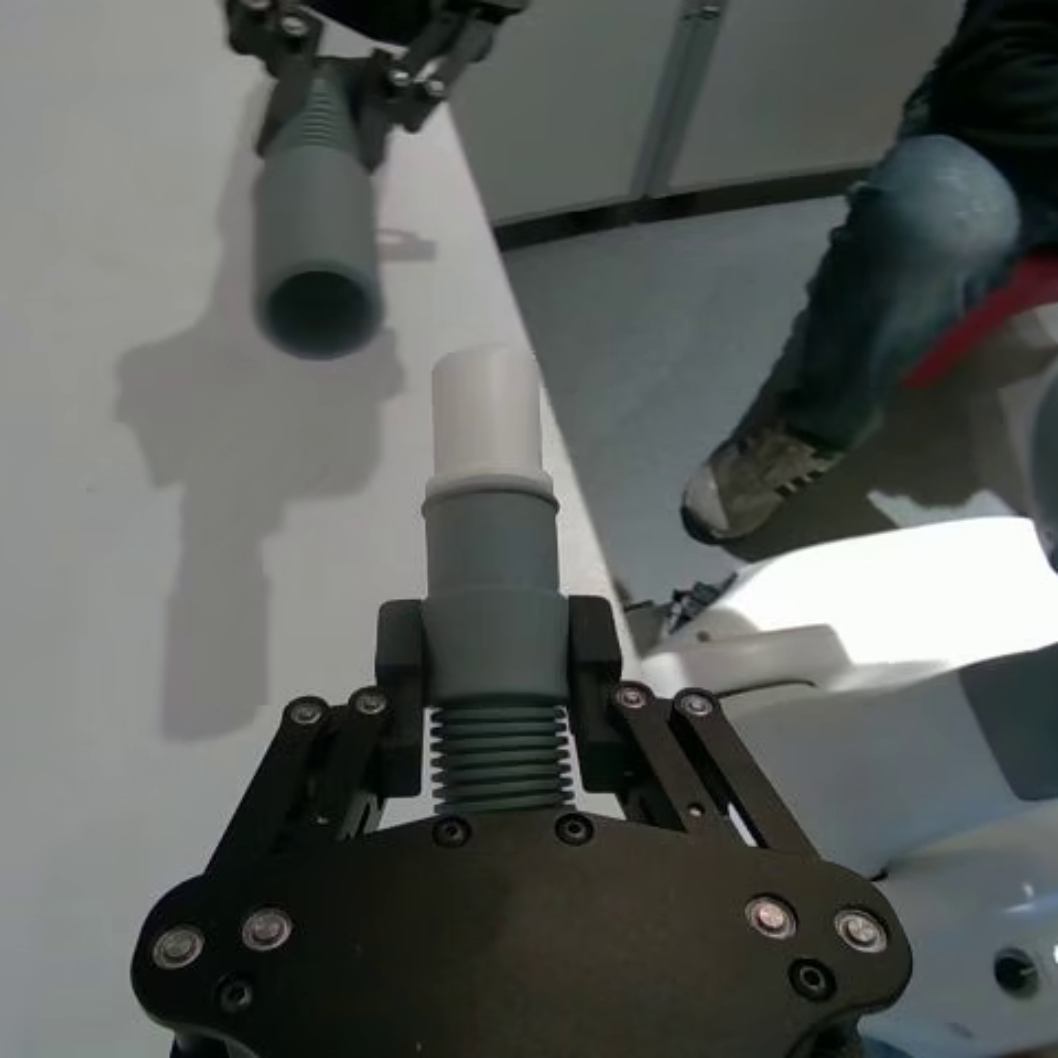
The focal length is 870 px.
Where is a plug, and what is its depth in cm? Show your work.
Location: (488, 411)
Endpoints: (428, 580), (558, 578)
Size in pixels = √((558 − 428)² + (580 − 578)²) = 130 px
Actual size ≈ 2.6 cm
Depth = focal length × actual size / size in pixels = 870 × 2.6 / 130 = 17.4 cm
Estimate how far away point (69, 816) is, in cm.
24.5
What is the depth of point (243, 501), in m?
0.288
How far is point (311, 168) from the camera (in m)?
0.225
